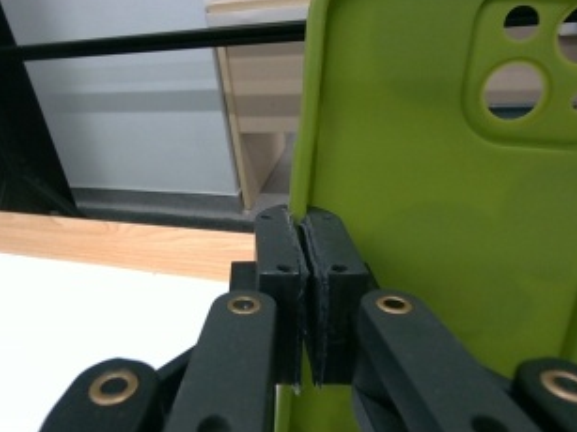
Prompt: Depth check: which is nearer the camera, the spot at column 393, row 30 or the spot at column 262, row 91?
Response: spot at column 393, row 30

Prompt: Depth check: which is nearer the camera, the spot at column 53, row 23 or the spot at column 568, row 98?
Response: spot at column 568, row 98

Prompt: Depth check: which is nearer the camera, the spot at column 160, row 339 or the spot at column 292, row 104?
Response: spot at column 160, row 339

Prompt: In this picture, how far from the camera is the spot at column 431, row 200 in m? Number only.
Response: 0.109

